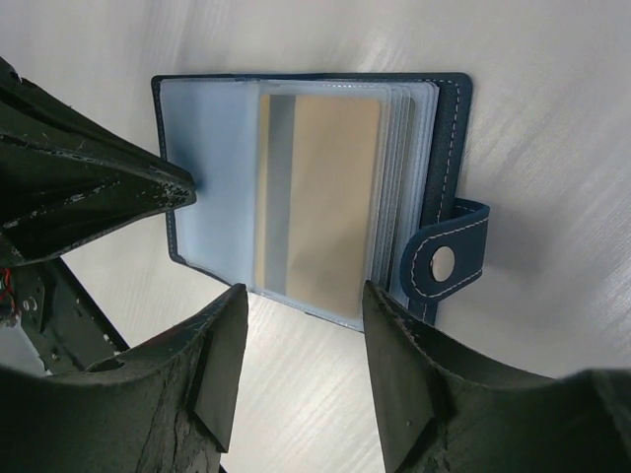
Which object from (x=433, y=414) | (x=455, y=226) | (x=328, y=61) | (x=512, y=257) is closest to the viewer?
(x=433, y=414)

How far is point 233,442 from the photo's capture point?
240mm

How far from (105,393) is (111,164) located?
14.2 cm

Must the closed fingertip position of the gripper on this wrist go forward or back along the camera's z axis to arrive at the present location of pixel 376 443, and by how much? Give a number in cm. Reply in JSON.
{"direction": "forward", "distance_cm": 2.8}

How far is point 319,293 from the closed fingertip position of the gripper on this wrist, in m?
0.017

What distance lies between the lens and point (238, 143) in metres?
0.174

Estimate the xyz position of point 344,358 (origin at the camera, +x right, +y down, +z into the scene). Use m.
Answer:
(0.013, 0.054, 0.178)

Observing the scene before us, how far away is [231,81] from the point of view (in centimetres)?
17.0

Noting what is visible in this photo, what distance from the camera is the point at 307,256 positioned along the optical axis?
165mm

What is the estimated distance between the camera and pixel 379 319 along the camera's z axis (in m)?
0.116

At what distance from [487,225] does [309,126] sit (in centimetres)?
7.6

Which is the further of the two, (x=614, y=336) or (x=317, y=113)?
(x=317, y=113)

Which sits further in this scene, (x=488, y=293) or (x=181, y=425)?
(x=488, y=293)

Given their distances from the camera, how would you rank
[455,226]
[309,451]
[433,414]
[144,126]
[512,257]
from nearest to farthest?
[433,414] < [455,226] < [512,257] < [309,451] < [144,126]

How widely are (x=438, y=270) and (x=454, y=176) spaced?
0.044 m

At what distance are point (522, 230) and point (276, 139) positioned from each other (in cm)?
9.9

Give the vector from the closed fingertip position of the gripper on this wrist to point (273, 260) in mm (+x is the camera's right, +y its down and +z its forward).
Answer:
(-15, -11, 27)

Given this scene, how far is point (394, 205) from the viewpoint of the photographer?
0.140m

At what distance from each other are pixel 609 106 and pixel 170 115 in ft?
0.600

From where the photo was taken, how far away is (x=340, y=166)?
14.7 centimetres

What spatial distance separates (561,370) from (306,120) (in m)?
0.127

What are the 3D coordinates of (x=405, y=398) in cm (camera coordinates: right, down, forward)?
(2.0, 3.5, 8.5)

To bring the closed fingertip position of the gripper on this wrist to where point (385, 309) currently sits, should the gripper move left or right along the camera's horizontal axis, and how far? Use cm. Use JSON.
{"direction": "right", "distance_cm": 2.4}

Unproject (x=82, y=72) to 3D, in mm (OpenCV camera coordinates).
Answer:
(-154, -111, 252)

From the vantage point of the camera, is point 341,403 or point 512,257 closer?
point 512,257

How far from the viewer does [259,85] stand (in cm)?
16.1

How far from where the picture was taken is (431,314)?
147mm
